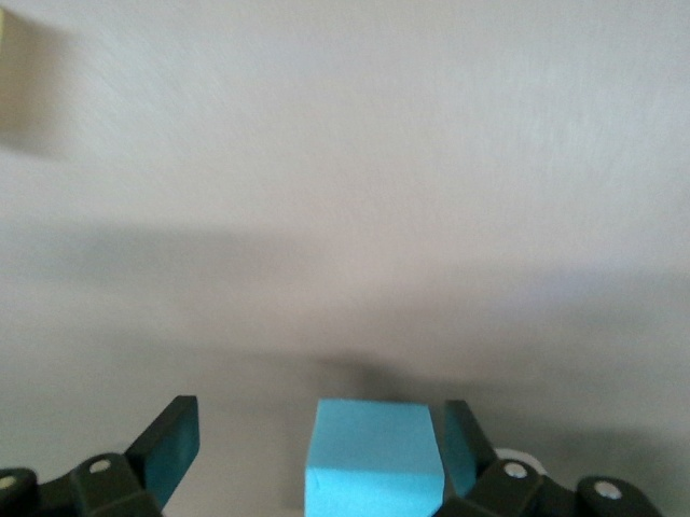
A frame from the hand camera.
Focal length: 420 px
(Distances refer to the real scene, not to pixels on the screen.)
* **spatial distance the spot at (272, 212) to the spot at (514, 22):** 15cm
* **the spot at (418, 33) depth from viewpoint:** 20cm
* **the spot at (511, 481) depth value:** 10cm
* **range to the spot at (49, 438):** 25cm
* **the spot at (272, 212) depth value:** 21cm
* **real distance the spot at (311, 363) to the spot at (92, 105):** 17cm
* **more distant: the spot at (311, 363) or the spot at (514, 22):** the spot at (311, 363)
